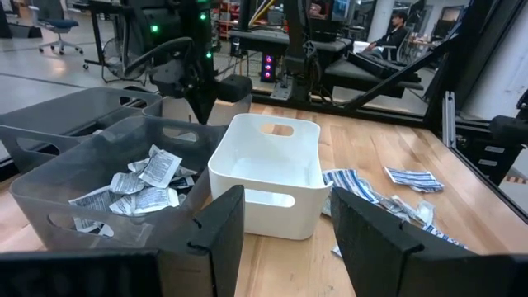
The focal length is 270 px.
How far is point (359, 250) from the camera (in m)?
0.08
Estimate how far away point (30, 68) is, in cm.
339.1
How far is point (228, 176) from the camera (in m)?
0.29
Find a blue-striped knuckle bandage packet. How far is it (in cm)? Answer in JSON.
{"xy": [421, 180], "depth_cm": 46.8}
